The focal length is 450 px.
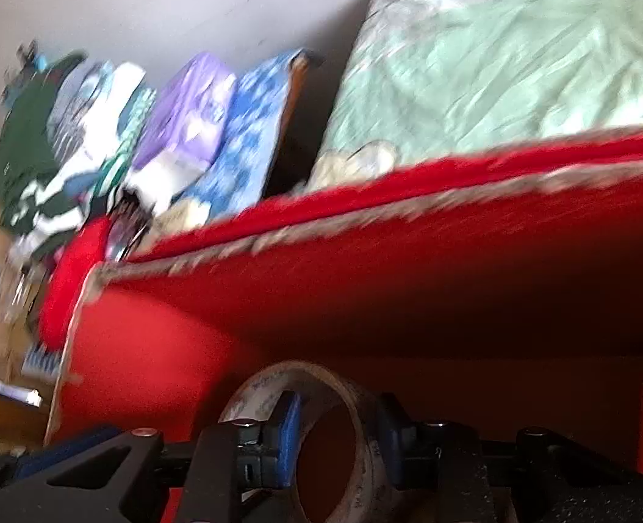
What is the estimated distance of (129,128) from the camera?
55.9 centimetres

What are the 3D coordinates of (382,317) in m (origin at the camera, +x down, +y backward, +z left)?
(0.020, -0.165, -0.022)

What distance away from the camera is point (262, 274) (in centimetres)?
14.4

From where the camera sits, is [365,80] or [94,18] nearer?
[365,80]

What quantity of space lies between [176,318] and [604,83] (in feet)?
0.90

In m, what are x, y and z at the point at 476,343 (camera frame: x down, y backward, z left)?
(0.032, -0.172, -0.062)

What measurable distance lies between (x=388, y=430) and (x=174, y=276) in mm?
98

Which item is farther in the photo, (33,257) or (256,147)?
(33,257)

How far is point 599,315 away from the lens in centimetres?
12.0

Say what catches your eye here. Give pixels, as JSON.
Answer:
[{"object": "tape roll", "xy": [313, 379]}]

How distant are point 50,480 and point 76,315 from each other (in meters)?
0.14

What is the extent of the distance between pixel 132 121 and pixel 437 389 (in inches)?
21.48

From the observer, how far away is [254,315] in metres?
0.20

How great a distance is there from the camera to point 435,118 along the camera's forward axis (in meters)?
0.29

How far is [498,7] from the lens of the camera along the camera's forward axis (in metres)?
0.29

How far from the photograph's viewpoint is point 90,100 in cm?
52.1

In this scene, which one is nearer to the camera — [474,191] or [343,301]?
[474,191]

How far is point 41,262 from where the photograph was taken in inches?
23.03
